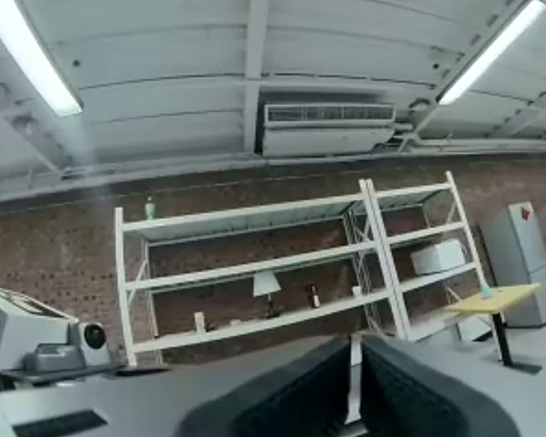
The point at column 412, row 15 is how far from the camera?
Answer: 1656 millimetres.
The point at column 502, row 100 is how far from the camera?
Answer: 2731 millimetres.
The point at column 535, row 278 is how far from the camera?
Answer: 2317 millimetres.
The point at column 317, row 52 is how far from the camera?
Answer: 2053 millimetres.
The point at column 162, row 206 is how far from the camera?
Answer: 2938 millimetres.
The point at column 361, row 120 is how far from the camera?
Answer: 2519 millimetres.
